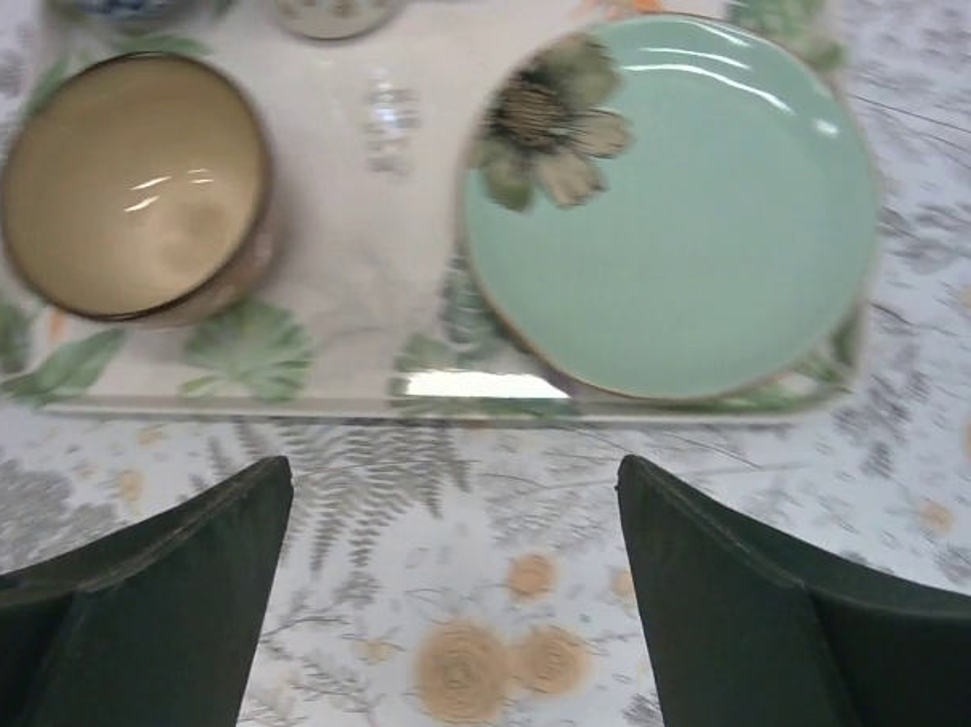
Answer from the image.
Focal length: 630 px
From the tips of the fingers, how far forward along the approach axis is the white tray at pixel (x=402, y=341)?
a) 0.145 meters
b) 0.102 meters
a)
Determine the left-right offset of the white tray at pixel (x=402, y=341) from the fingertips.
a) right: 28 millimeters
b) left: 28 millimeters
b)
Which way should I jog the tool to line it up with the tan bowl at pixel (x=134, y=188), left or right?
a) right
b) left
b)
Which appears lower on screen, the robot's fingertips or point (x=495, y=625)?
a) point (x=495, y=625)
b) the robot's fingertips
a)
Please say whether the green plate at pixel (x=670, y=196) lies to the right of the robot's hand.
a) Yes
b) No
a)
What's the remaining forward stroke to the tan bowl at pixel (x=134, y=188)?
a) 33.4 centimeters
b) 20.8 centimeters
b)
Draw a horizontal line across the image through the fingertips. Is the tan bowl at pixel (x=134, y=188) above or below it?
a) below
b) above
b)
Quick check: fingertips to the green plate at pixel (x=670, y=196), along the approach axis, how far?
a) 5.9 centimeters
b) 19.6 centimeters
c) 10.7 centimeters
b)
